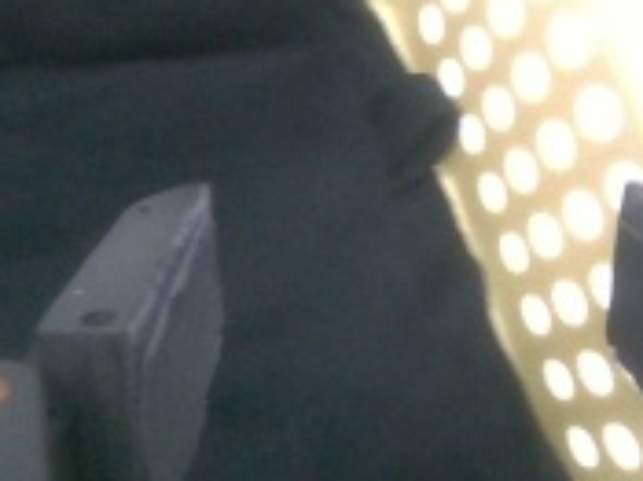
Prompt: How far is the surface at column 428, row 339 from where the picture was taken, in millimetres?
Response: I'd say 198 millimetres.

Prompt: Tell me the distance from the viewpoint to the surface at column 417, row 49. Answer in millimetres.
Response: Looks like 206 millimetres.

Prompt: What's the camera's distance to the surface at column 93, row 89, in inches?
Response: I'd say 7.8 inches.

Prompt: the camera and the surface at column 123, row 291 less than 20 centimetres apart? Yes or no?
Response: yes

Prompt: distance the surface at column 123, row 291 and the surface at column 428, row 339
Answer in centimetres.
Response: It comes to 13.0 centimetres.

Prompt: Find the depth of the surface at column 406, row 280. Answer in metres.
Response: Maybe 0.200 metres.

